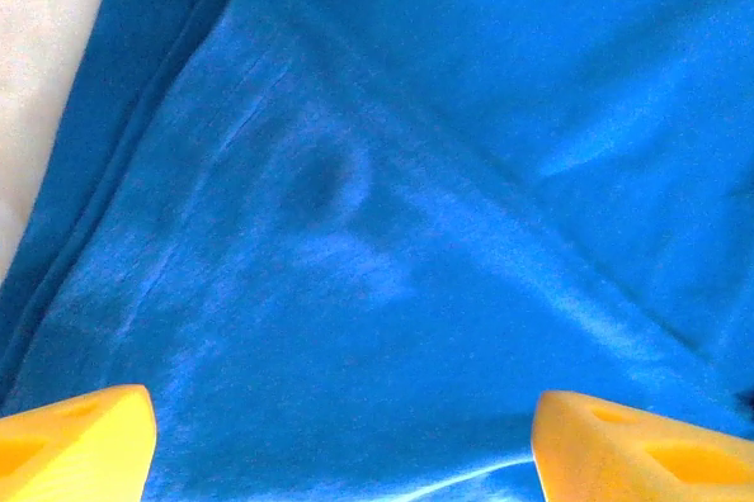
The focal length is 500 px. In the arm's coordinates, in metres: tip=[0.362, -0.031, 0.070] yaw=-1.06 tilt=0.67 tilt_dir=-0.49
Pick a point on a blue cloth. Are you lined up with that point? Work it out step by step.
Blue cloth: pixel (389, 183)
Going straight down, the gripper lands at: (243, 343)
Gap right in the image: about 0.045 m
Gap up in the image: about 0.043 m
Image right, in the arm's axes = (cos(yaw), sin(yaw)) = (cos(-1.06), sin(-1.06)) = (0.489, -0.872)
Image up, in the arm's axes = (-sin(yaw), cos(yaw)) = (0.872, 0.489)
Move = gap right * image right + gap up * image up = 0.045 * (0.489, -0.872) + 0.043 * (0.872, 0.489) = (0.060, -0.018) m
Target = tip + move = (0.362, -0.031) + (0.060, -0.018) = (0.422, -0.049) m
Length of the move = sqrt(0.060^2 + (-0.018)^2) = 0.063 m
Lined up (within 0.02 m)? 0.063 >= 0.02, so no
